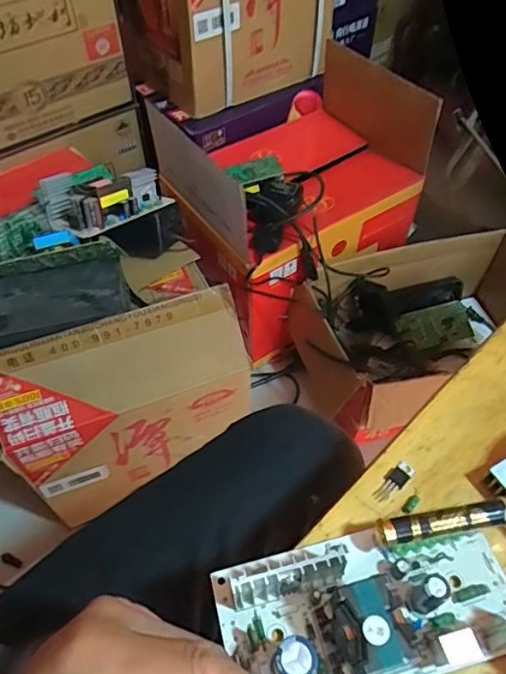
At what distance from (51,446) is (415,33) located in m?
1.446

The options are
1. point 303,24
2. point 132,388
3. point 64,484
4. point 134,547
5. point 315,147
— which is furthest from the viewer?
point 315,147

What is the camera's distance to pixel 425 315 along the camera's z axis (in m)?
1.009

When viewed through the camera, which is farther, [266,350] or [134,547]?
[266,350]

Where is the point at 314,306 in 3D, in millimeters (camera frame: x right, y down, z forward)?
(98, -49, 855)

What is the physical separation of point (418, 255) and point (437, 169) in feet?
1.178

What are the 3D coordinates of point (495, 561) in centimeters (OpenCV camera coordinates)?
(12.7, 11.8, 28.1)

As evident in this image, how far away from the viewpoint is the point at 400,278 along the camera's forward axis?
972 millimetres

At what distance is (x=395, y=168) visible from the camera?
0.954 meters

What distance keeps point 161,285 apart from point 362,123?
1.670 feet

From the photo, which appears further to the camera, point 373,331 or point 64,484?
point 373,331

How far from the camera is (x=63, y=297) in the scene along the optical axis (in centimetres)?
64.1

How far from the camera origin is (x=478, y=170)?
3.871ft

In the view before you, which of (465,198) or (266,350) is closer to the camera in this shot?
(266,350)

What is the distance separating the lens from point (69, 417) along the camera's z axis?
0.629m

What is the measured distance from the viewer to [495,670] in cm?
25.5

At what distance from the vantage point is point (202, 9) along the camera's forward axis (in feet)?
2.738

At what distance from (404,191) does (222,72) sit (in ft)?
1.234

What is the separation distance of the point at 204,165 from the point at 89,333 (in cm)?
44.3

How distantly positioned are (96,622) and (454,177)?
1.203m

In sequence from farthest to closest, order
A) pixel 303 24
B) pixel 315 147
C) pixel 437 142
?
pixel 437 142 > pixel 315 147 > pixel 303 24

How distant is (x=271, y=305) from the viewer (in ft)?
3.035

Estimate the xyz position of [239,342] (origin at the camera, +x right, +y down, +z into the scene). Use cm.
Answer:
(-1.7, 0.7, 66.4)
